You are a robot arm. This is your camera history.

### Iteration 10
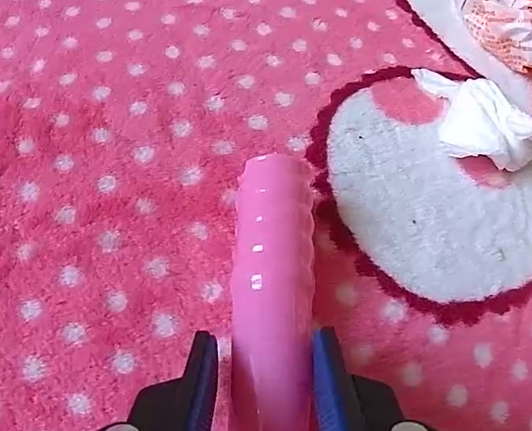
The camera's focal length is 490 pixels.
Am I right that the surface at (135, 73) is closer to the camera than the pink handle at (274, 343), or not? No.
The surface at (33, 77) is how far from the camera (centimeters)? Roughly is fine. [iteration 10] Somewhere near 17 centimeters.
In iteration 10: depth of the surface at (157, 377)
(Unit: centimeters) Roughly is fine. Close to 13 centimeters.

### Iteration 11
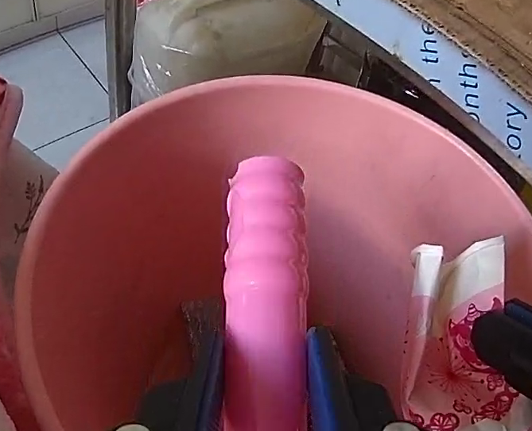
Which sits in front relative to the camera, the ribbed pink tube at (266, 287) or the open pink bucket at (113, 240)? Closer: the ribbed pink tube
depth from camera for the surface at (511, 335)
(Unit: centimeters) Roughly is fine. It's 14 centimeters away.
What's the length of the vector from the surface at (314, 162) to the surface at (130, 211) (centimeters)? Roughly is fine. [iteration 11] I'd say 11 centimeters.
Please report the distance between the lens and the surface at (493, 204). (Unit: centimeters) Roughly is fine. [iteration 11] Approximately 22 centimeters.
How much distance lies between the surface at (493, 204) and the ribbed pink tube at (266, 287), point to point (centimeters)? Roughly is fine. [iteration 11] approx 15 centimeters
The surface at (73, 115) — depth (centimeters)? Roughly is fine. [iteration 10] The depth is 17 centimeters.
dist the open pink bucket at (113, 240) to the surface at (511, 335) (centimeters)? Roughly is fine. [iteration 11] Just about 17 centimeters.
